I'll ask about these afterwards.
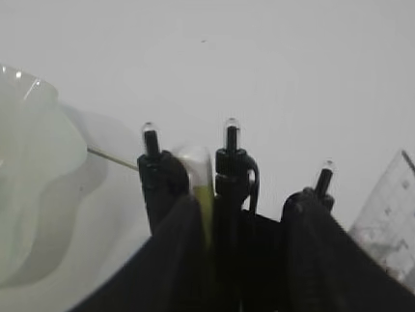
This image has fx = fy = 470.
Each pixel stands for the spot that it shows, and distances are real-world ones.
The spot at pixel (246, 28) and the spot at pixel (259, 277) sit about 341 millimetres from each other.
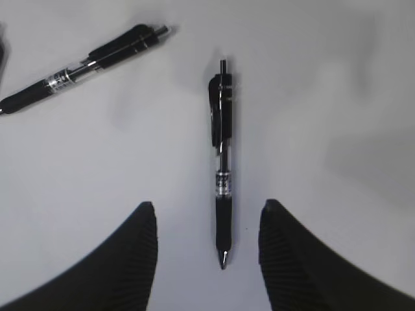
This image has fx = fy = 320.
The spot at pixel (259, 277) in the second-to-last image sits 176 millimetres from the camera.
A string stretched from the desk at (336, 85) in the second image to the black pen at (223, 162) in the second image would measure 90 millimetres.
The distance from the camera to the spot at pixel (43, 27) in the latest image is 225 millimetres.
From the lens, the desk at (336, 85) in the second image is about 208 millimetres away.
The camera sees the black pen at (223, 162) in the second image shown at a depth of 217 millimetres.
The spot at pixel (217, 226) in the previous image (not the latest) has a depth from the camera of 172 millimetres.
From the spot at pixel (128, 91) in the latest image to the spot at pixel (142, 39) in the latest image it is 38 millimetres.
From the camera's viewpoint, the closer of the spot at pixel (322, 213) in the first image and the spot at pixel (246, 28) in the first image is the spot at pixel (322, 213) in the first image.
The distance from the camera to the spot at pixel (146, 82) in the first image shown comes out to 408 millimetres.
